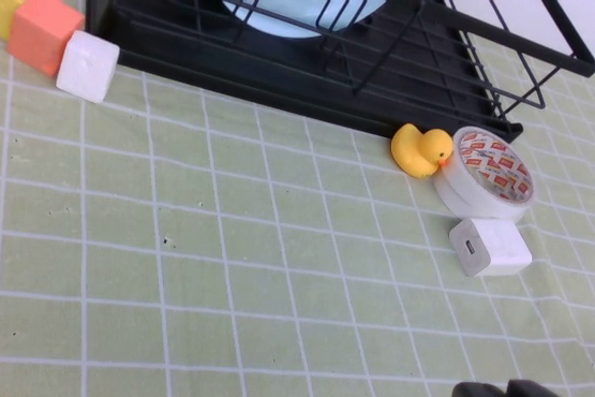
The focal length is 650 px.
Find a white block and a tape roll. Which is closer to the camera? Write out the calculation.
White block: pixel (91, 58), depth ≈ 45.0 cm
Tape roll: pixel (484, 181), depth ≈ 60.4 cm
Depths: 45.0 < 60.4
Closer to the camera: white block
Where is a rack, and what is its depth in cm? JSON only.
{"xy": [405, 63], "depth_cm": 67.5}
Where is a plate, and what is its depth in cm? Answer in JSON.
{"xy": [259, 21], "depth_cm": 58.3}
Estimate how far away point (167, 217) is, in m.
0.44
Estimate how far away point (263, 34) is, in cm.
59.1
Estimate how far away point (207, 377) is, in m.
0.39
